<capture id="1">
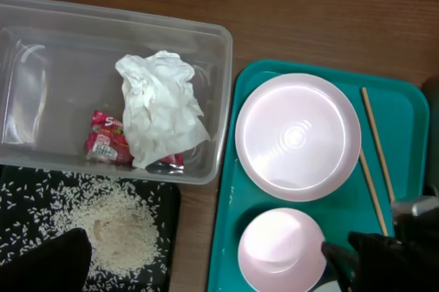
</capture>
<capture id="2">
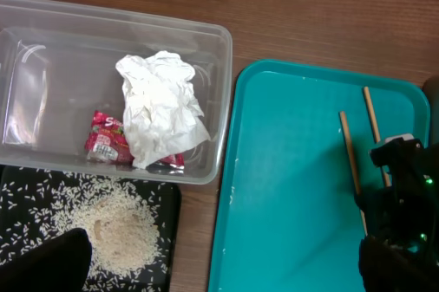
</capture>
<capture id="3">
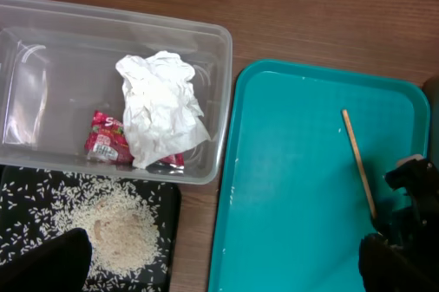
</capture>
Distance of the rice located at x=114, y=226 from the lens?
It's roughly 40 cm from the lens.
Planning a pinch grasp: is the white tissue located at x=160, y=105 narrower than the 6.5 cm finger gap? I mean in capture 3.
no
